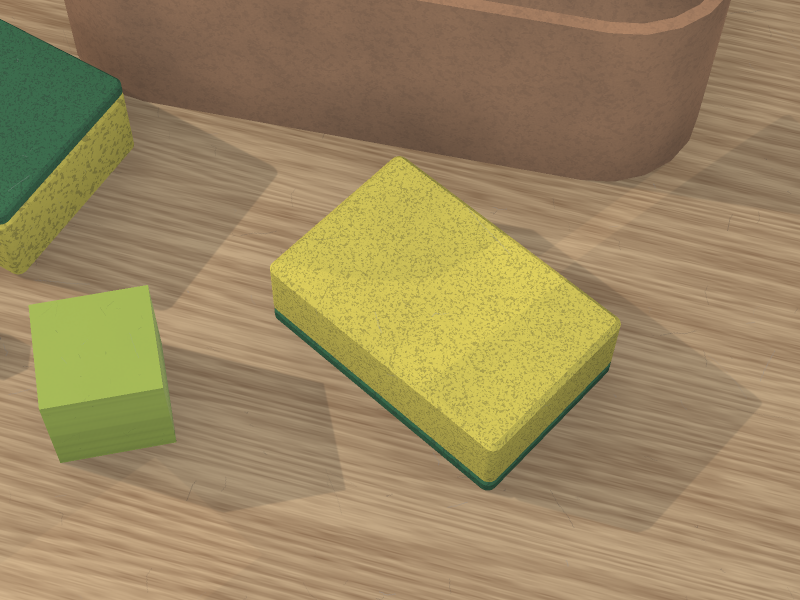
The block at <101, 374> — depth?
a: 349 mm
b: 760 mm
c: 515 mm
d: 1122 mm
c
I wonder if the surface at <756, 206> is further away from the camera than the surface at <125, 368>.
a: No
b: Yes
b
Please tell me the depth of the surface at <218, 65> as seen from the camera.
a: 170 mm
b: 595 mm
c: 318 mm
b
